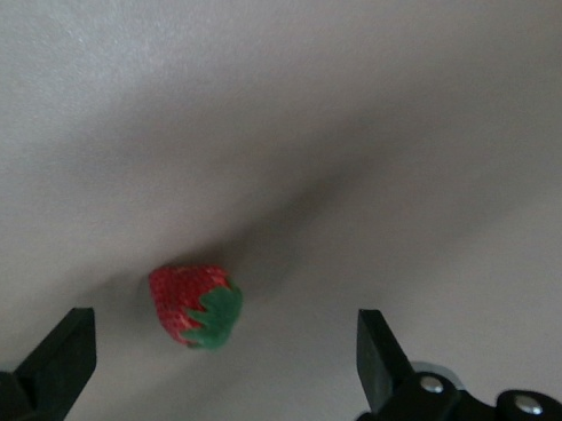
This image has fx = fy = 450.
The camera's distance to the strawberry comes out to 0.164m.
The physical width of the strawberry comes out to 0.033m.
